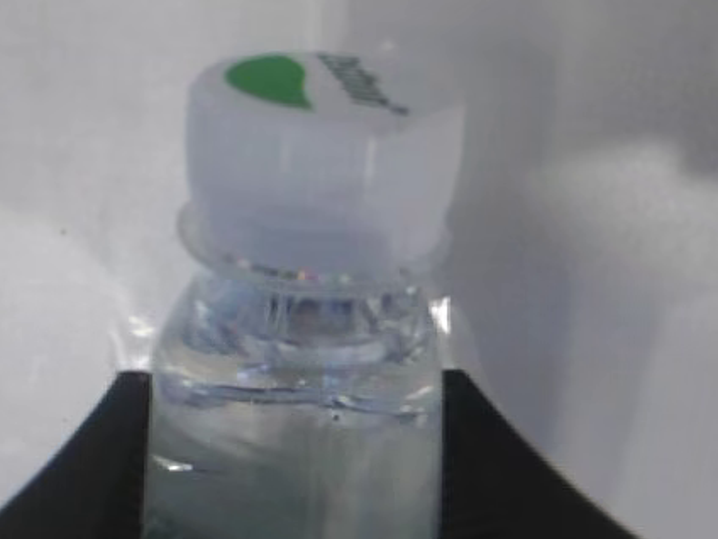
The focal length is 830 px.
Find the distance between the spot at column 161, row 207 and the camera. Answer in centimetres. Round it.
around 14 centimetres

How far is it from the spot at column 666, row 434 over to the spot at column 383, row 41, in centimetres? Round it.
around 8 centimetres

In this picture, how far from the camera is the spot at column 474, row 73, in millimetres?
around 121 millimetres

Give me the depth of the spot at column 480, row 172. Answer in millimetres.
around 128 millimetres

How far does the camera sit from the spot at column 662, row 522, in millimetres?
around 157 millimetres

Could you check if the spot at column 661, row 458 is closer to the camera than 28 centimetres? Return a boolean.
true

